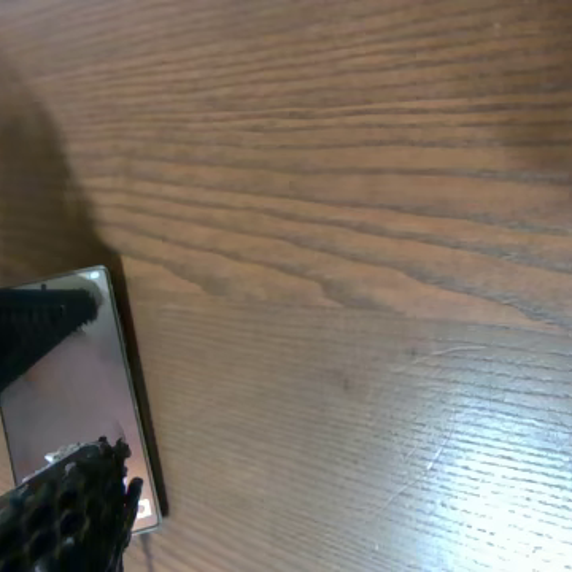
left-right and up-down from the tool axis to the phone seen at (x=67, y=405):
Left: 18.3 centimeters, then down: 12.9 centimeters.
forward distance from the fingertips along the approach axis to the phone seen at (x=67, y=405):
18.4 centimeters.
